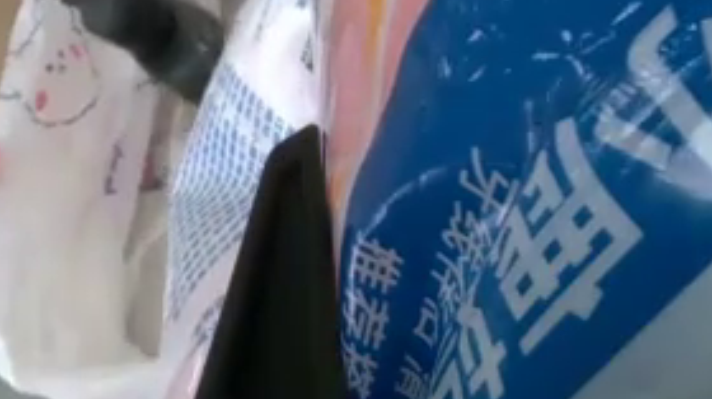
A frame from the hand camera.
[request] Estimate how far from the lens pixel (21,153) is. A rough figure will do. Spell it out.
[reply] forty-four centimetres
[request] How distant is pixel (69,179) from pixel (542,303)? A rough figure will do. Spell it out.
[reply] forty-four centimetres
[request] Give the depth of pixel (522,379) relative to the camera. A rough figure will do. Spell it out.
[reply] seven centimetres
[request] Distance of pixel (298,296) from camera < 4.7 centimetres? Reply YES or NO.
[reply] NO
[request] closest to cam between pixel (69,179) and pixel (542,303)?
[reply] pixel (542,303)
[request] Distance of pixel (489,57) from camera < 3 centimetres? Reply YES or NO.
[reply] NO
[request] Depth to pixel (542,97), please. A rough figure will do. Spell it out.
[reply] seven centimetres
